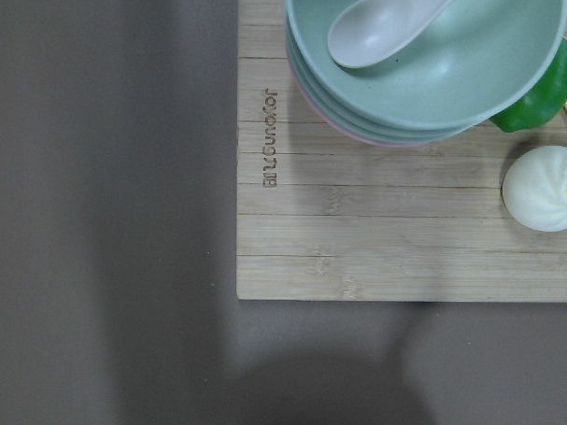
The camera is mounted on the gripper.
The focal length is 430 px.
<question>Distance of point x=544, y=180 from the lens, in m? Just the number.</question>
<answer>0.288</answer>
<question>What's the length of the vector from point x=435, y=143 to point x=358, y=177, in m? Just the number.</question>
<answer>0.062</answer>
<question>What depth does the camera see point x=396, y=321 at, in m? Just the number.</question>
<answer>0.335</answer>
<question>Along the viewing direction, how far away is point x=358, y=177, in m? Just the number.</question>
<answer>0.316</answer>
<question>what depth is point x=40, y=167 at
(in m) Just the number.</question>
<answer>0.329</answer>
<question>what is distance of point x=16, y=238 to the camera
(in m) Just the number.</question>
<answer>0.333</answer>
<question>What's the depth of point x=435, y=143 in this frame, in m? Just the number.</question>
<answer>0.315</answer>
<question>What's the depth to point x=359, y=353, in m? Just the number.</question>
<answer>0.338</answer>
